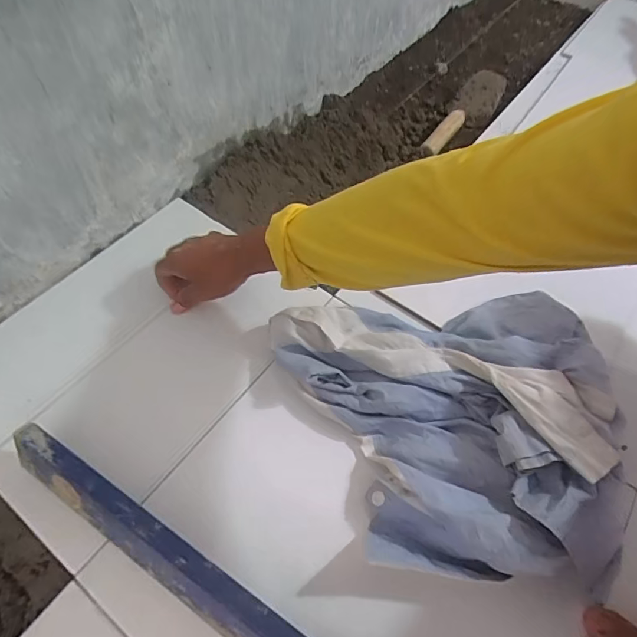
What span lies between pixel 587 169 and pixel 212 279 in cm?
38.2

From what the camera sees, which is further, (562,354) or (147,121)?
(147,121)

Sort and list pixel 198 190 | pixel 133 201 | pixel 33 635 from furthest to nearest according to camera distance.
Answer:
1. pixel 198 190
2. pixel 133 201
3. pixel 33 635

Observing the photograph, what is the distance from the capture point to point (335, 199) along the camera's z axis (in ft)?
1.372

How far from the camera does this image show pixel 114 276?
0.601 metres

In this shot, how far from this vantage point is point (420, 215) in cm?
33.4

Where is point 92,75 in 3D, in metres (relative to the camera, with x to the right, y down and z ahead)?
(-0.248, -0.267, 0.486)

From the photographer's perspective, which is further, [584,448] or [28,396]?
[28,396]

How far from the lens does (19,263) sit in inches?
21.24

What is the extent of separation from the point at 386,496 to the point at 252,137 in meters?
0.581

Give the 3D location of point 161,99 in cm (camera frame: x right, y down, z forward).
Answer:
(-20.2, -28.2, 57.1)

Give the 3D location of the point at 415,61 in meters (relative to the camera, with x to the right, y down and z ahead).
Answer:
(0.219, -0.583, 0.991)

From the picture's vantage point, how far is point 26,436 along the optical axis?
434mm

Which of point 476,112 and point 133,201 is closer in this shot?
point 133,201

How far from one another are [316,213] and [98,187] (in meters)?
0.323

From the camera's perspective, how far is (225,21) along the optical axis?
1.898ft

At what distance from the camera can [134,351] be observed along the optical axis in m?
0.544

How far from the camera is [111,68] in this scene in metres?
0.500

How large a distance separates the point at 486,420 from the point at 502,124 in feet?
1.986

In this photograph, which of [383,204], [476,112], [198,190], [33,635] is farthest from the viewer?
[476,112]

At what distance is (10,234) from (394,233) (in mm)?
438

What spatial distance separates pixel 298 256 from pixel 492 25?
1018 millimetres

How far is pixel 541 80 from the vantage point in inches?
35.91
